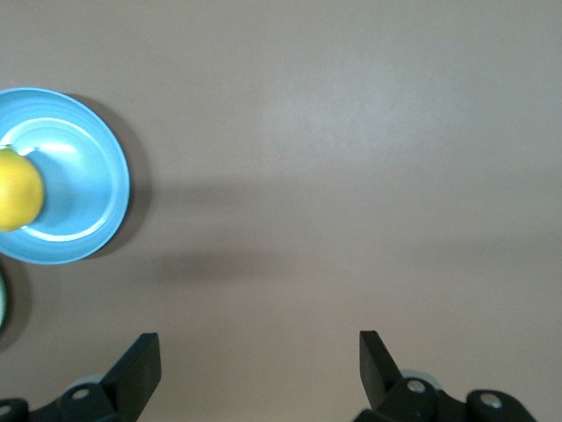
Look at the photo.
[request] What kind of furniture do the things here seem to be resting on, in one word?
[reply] Table
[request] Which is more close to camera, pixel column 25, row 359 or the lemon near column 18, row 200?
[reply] The lemon near column 18, row 200.
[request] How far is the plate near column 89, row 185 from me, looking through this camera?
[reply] Approx. 40.1 centimeters.
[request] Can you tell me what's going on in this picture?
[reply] A black robot gripper is open above a plain greyish surface, with a yellow lemon on a blue plate at the left and the edge of a teal object below it.
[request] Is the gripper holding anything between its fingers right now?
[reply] No, it's empty.
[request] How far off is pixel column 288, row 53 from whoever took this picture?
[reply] Approx. 38.1 centimeters.
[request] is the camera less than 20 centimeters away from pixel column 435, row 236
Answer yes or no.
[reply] No.
